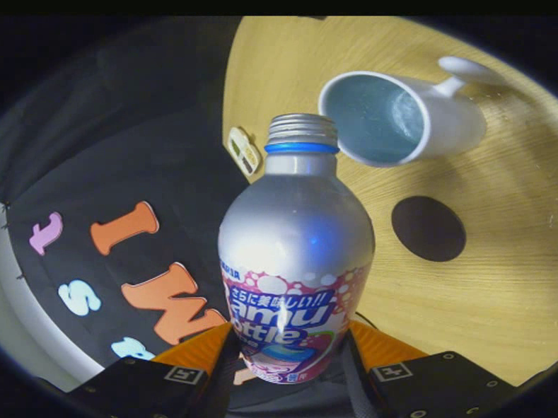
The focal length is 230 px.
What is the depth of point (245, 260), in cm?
8.2
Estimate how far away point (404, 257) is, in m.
0.291
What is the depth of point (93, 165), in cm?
59.5
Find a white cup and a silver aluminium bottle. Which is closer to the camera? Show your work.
White cup: at (402, 118), depth ≈ 15.4 cm
Silver aluminium bottle: at (295, 231), depth ≈ 7.7 cm
Compare the depths: 7.7 < 15.4
Closer: silver aluminium bottle
